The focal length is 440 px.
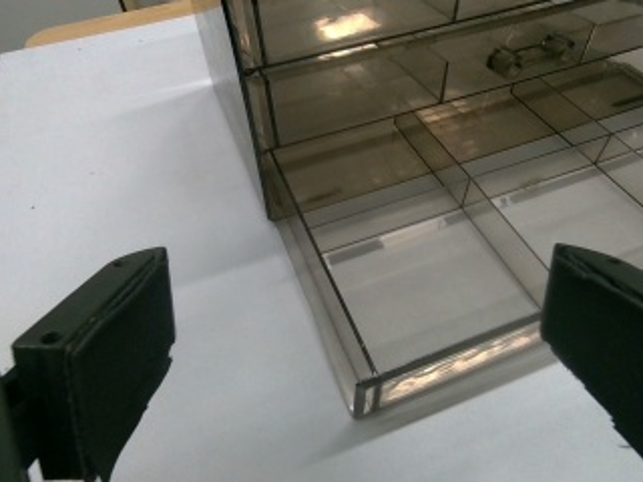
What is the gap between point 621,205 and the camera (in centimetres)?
19.3

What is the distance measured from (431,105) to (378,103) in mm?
26

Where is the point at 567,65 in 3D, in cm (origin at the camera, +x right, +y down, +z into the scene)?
(10.9, -7.8, 19.4)

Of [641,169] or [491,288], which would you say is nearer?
[491,288]

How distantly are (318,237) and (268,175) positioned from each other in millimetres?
35

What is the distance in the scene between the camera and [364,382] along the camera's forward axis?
120 millimetres

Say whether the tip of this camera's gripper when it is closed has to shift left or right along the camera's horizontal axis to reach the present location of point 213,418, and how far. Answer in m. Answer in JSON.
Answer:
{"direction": "left", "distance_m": 0.042}

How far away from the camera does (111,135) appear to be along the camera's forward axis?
0.246m

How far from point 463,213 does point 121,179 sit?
169mm

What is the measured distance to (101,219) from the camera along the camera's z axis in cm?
20.3

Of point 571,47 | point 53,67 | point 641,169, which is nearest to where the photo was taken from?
point 571,47

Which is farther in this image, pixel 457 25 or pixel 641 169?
pixel 641 169

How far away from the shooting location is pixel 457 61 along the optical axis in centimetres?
17.2

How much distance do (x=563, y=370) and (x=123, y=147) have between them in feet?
0.760

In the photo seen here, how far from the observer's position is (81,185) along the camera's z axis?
219mm

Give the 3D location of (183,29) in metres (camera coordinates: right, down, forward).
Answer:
(-0.106, -0.162, 0.330)

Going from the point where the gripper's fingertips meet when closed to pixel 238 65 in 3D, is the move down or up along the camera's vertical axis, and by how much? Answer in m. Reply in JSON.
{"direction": "up", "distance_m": 0.064}

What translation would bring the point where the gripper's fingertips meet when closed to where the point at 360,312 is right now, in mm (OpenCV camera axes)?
(8, 19, 51)

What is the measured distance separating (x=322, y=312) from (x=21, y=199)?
16.7 centimetres

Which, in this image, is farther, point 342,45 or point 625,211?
point 625,211

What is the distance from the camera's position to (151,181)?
0.219 m

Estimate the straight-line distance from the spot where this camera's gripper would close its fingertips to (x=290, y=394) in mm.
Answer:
57

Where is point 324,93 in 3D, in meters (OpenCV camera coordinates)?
(0.001, -0.054, 0.160)

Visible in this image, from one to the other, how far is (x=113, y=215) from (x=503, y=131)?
0.200 meters

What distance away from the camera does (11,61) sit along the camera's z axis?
0.311 meters

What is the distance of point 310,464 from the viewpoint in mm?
132

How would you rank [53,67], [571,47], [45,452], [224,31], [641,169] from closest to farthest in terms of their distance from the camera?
[45,452] < [224,31] < [571,47] < [641,169] < [53,67]
